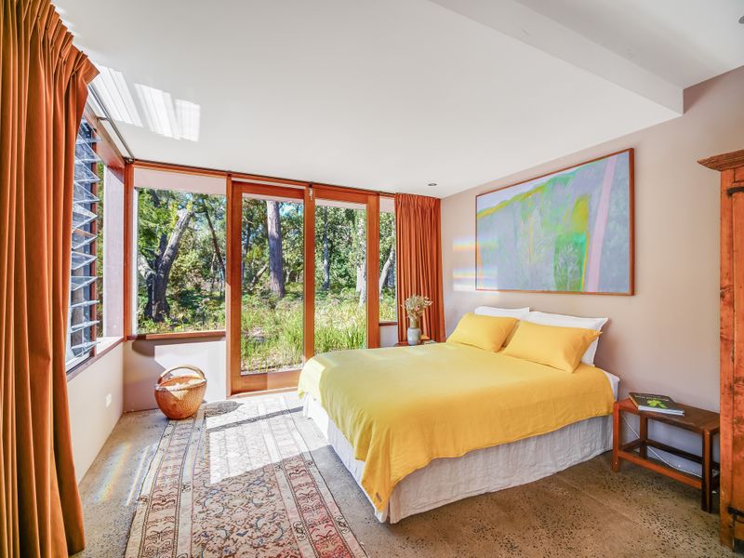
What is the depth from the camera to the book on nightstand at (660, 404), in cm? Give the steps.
Edges: (631, 400), (681, 407)
Actual span parallel to the image plane ≈ 33.3 cm
Apparent span = √((681 - 631)² + (407 - 400)²) = 50 px
Focal length ≈ 350 px
Depth = focal length · actual span / apparent span = 350 · 33.3 / 50 = 233.1 cm
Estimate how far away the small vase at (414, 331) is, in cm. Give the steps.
Edges: (414, 316), (413, 345)
Actual span parallel to the image plane ≈ 35.6 cm
Apparent span = √((414 - 413)² + (345 - 316)²) = 29 px
Depth = focal length · actual span / apparent span = 350 · 35.6 / 29 = 429.7 cm
